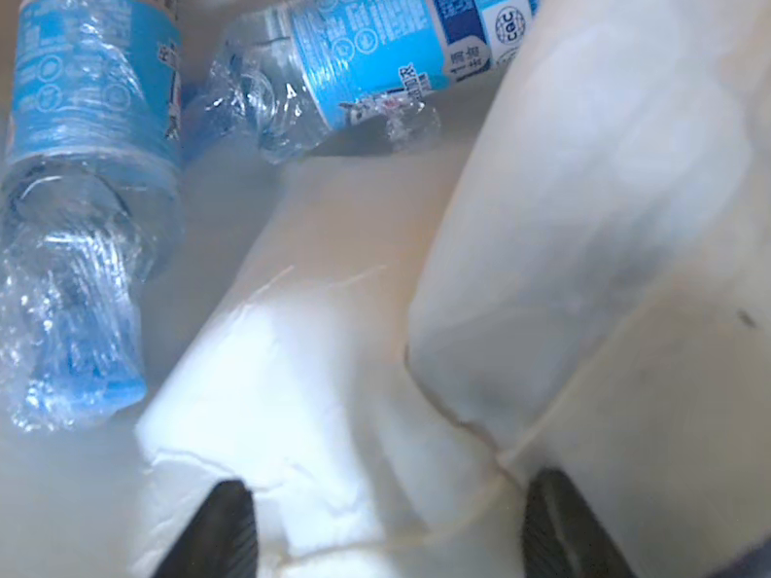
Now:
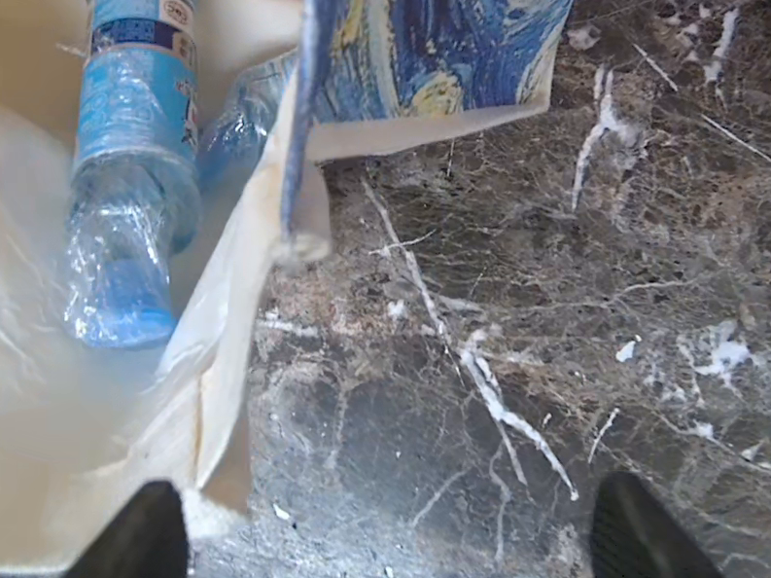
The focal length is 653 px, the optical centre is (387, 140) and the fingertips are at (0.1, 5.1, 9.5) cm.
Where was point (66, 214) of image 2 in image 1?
out of view
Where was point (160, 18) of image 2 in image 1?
out of view
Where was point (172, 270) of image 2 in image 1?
[146, 310]
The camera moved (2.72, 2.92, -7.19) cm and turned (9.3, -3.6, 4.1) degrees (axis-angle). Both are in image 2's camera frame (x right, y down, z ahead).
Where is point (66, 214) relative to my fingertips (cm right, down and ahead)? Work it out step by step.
Match in image 1: out of view, so can't triangulate
Estimated depth ≈ 25.0 cm
Right of the camera ≈ -12.3 cm
Down from the camera ≈ 2.6 cm
From the fingertips = (right, down, depth) - fingertips = (-12.3, 2.6, 25.0) - (0.1, 5.1, 9.5) = (-12.4, -2.5, 15.5) cm
Would closing now pinch that exact spot? no
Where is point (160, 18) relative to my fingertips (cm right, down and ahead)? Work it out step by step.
Match in image 1: out of view, so can't triangulate
Estimated depth ≈ 28.1 cm
Right of the camera ≈ -9.7 cm
Down from the camera ≈ -4.9 cm
From the fingertips = (right, down, depth) - fingertips = (-9.7, -4.9, 28.1) - (0.1, 5.1, 9.5) = (-9.8, -10.0, 18.6) cm
Would closing now pinch that exact spot? no
